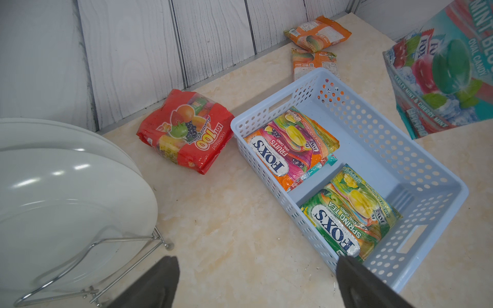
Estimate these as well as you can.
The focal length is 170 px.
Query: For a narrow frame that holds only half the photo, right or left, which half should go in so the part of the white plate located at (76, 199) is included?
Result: left
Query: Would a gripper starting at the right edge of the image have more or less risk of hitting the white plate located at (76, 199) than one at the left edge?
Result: less
